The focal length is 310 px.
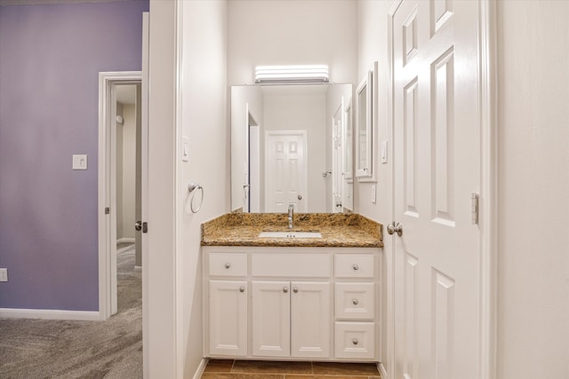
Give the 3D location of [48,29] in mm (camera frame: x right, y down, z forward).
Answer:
(-1925, -1305, 2537)

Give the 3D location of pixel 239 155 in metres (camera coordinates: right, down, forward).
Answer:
(-0.36, -0.27, 2.49)

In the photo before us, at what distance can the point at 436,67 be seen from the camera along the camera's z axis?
1133mm

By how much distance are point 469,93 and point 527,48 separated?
0.21 metres

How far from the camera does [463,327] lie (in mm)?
938

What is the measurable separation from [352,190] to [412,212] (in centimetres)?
107

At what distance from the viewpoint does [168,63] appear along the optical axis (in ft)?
4.80

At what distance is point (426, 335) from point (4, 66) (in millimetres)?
3534

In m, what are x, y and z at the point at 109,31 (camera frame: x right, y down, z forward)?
(-1.42, -1.29, 2.54)

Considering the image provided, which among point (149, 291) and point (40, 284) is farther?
point (40, 284)

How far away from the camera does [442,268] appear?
1079 millimetres

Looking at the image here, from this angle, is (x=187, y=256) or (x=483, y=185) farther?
(x=187, y=256)

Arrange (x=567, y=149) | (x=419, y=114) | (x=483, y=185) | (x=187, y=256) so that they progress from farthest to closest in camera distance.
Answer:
1. (x=187, y=256)
2. (x=419, y=114)
3. (x=483, y=185)
4. (x=567, y=149)

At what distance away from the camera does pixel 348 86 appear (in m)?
2.44

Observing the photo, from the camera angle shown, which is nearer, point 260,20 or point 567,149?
point 567,149

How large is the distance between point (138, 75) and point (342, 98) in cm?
165

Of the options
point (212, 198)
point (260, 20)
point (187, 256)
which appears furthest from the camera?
point (260, 20)

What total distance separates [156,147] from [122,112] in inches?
209

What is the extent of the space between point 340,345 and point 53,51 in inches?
122

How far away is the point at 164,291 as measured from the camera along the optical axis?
148 cm

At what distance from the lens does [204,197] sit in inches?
75.0

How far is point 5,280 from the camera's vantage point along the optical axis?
2.60m

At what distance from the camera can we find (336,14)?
2.47 m
